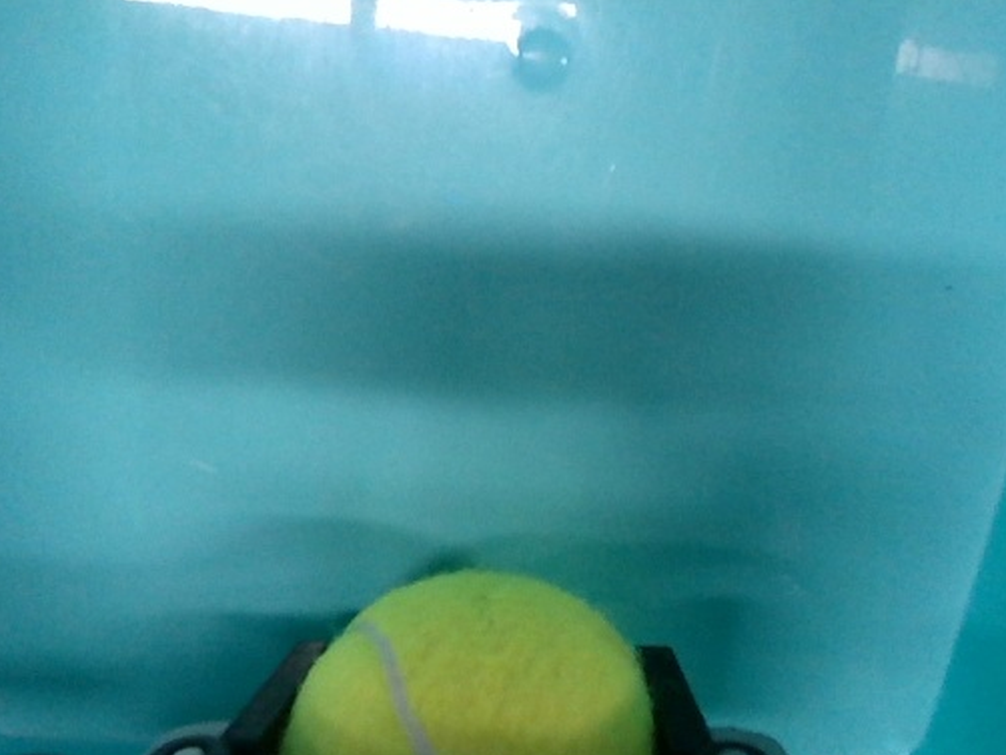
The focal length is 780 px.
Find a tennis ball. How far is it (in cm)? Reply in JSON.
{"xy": [469, 727], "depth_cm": 11.6}
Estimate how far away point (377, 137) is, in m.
0.14
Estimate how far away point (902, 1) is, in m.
0.14
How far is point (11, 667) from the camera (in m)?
0.17
